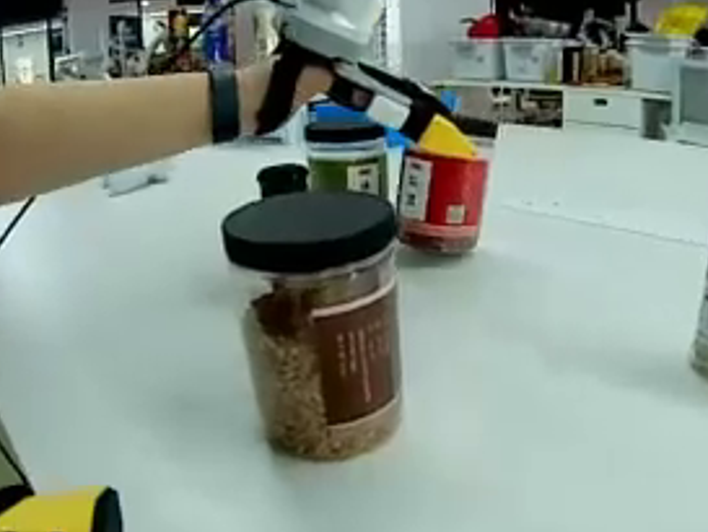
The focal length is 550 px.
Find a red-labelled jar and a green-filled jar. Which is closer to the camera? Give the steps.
Red-labelled jar: pixel (442, 190), depth: about 46.4 cm
Green-filled jar: pixel (343, 146), depth: about 51.7 cm
Compare the depths: 46.4 < 51.7
Answer: red-labelled jar
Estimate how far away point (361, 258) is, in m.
0.238
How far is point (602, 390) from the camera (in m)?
0.313
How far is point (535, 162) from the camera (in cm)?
90.7
